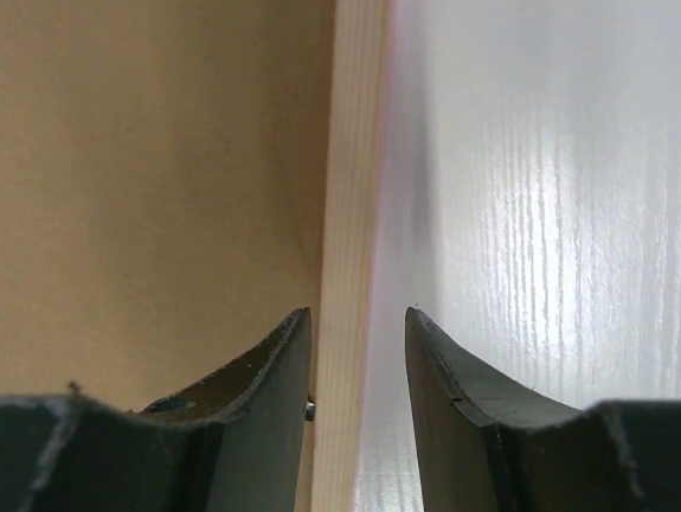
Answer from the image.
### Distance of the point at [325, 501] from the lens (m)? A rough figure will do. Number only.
0.17

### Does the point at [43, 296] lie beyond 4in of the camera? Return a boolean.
true

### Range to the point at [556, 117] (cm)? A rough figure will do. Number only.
14

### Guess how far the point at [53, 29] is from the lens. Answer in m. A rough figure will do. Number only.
0.16

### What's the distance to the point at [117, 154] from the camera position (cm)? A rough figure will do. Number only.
17

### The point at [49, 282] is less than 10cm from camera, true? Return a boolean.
false

